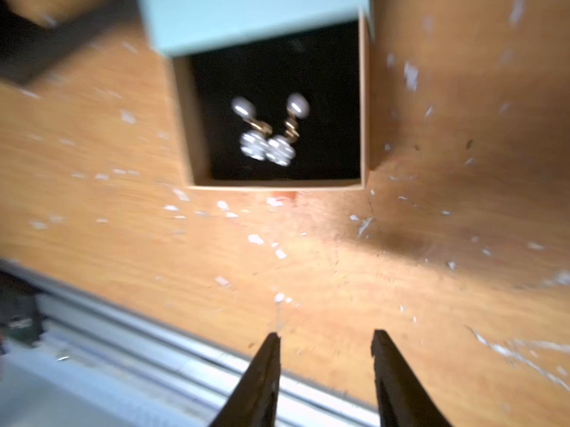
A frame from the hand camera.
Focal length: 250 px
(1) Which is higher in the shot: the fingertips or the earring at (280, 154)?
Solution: The earring at (280, 154).
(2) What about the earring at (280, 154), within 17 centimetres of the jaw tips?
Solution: Yes.
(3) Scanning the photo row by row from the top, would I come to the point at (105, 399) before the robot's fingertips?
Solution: No.
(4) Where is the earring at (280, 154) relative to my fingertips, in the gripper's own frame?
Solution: Left 2.3 centimetres, up 5.6 centimetres, forward 5.2 centimetres.
